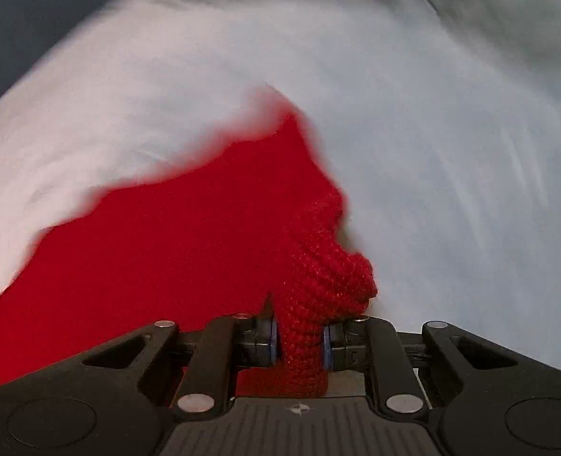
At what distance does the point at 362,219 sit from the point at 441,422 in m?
0.231

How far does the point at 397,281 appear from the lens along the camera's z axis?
23.9 centimetres

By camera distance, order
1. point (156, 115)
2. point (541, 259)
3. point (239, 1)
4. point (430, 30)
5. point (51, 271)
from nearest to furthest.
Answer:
point (541, 259) → point (51, 271) → point (430, 30) → point (156, 115) → point (239, 1)

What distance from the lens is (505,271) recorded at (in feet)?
0.712

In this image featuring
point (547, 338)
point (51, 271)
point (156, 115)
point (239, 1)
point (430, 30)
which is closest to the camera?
point (547, 338)

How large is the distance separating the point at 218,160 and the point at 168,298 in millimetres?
132

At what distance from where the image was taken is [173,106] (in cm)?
45.4

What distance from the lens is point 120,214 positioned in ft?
1.037

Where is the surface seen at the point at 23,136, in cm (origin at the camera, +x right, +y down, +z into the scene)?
(-60.8, -20.8, 65.1)

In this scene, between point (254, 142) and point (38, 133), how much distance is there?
60.1cm

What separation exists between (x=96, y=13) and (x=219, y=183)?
1146mm

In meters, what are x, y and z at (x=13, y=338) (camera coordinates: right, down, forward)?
(-0.277, 0.114, 0.274)

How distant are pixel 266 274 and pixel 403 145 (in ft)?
0.558

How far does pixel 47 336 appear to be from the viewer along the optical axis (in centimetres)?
26.5

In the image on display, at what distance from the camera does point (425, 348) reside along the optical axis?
8.5 cm

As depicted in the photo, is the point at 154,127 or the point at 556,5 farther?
the point at 154,127

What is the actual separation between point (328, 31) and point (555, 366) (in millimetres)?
479

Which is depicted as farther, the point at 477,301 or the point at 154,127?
the point at 154,127

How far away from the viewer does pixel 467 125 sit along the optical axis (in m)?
0.292

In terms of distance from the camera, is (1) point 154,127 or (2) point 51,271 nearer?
(2) point 51,271

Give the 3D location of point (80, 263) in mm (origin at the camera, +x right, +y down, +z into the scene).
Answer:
(-191, 34, 298)

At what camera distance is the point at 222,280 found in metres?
0.255

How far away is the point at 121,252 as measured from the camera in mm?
290
